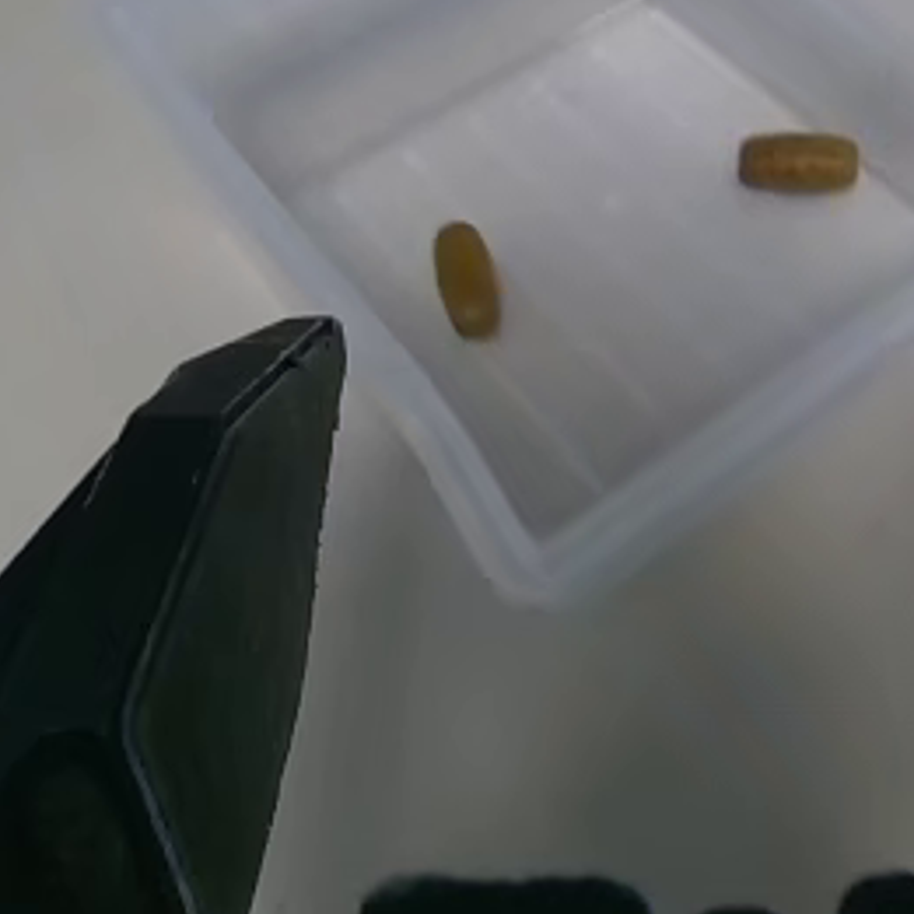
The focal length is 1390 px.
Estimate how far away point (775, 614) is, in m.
0.171
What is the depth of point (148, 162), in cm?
23.8
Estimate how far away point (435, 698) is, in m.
0.169
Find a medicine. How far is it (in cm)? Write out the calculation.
Location: (800, 159)
Edges: (740, 164), (859, 164)
Apparent size = 859 − 740 = 119 px
True size ≈ 1.8 cm
Distance = focal length × true size ÷ apparent size = 1390 × 1.8 ÷ 119 = 21.0 cm
